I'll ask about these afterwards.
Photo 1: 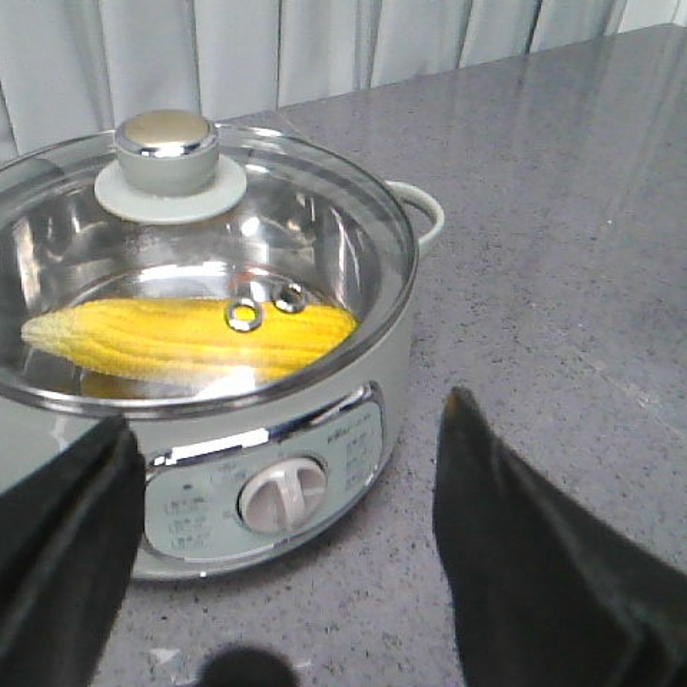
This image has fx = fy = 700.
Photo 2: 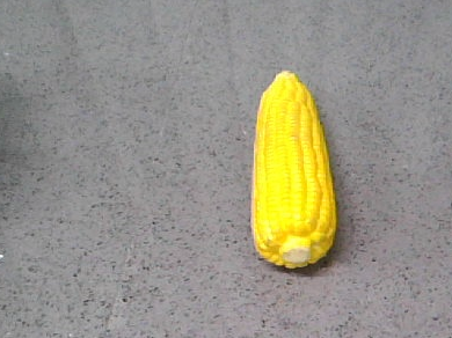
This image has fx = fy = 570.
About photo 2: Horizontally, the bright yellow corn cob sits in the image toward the right.
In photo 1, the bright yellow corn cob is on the left.
